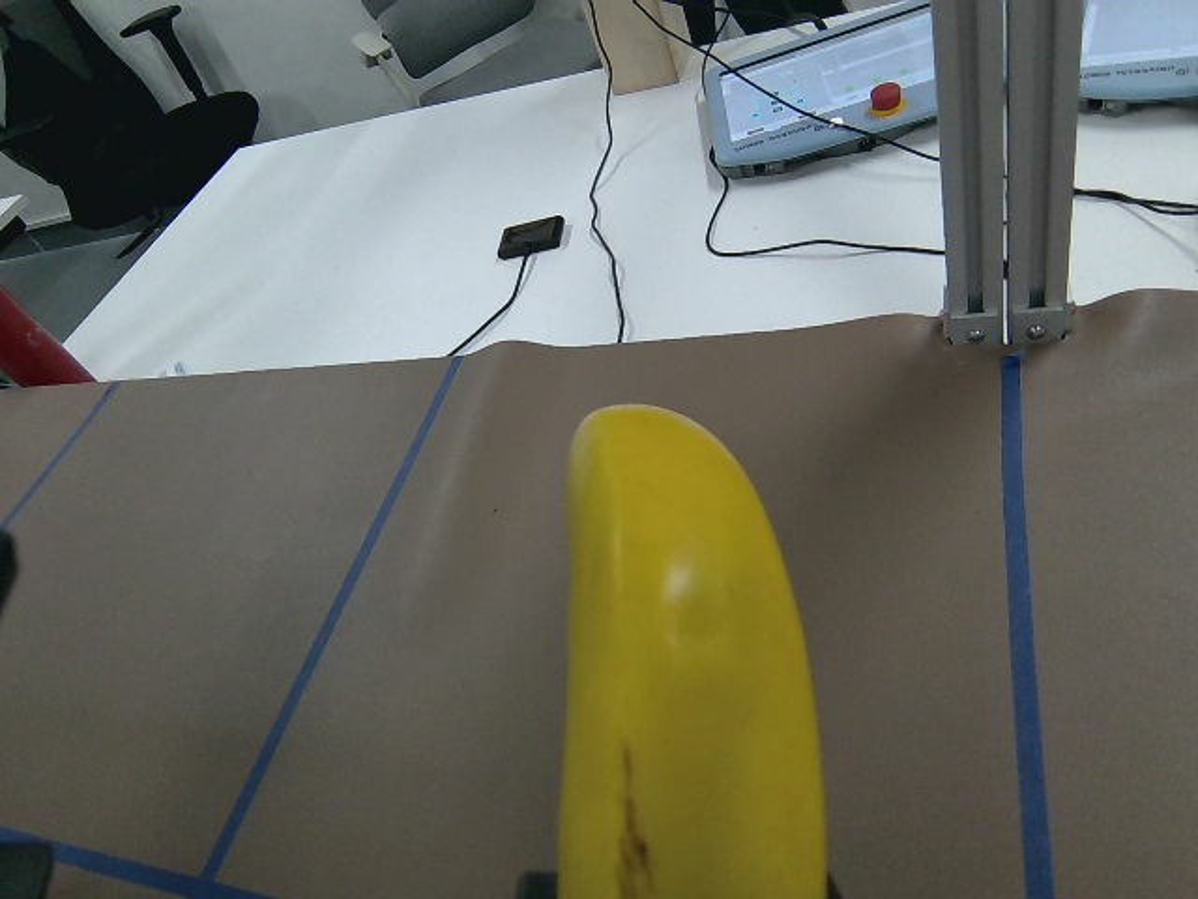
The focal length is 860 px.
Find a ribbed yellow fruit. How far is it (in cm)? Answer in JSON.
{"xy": [693, 791], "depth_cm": 12.3}
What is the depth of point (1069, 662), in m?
0.39
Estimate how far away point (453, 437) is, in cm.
63.0
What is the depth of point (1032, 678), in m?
0.39
